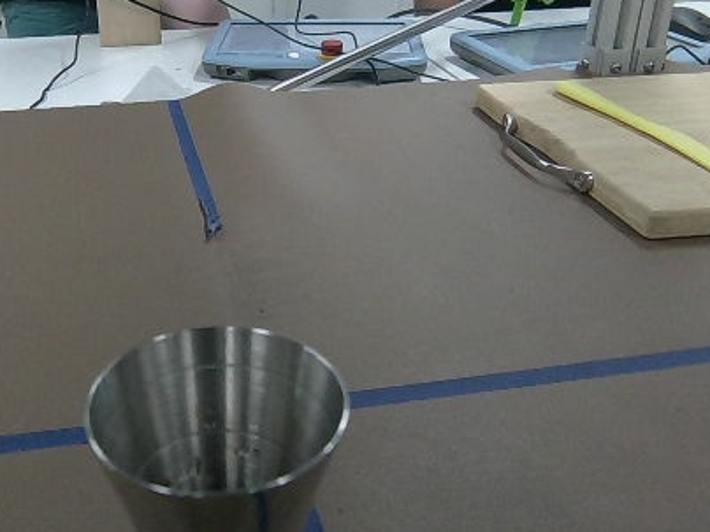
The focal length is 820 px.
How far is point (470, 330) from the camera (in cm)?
37.2
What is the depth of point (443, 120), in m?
0.627
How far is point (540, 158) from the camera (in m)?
0.548
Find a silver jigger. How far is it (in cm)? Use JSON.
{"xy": [215, 425], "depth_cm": 17.3}
